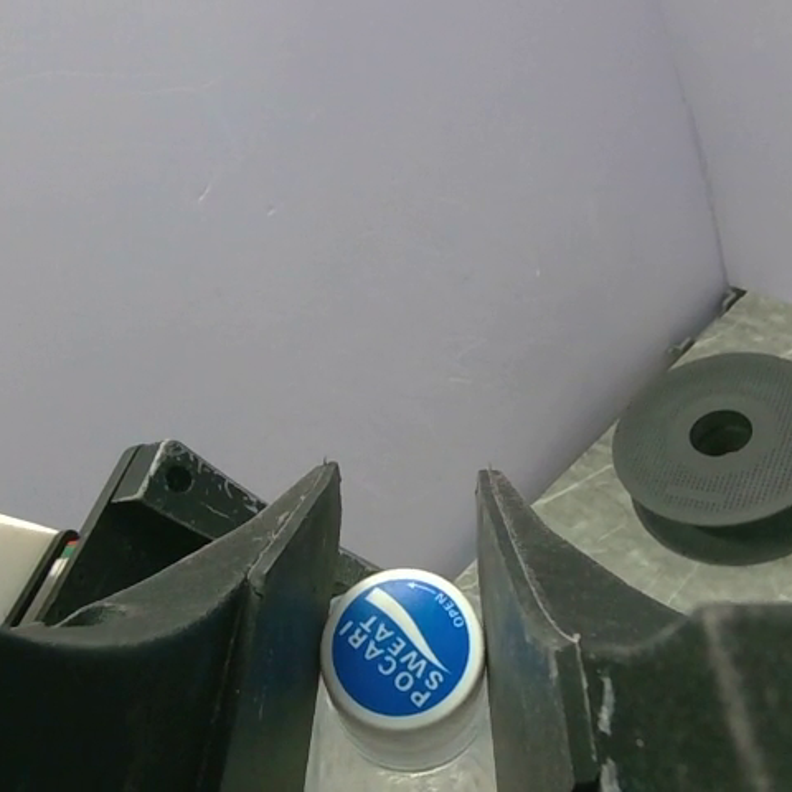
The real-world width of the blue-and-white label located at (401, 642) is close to 0.02 m.
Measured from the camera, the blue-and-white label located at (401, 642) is 0.12 m away.
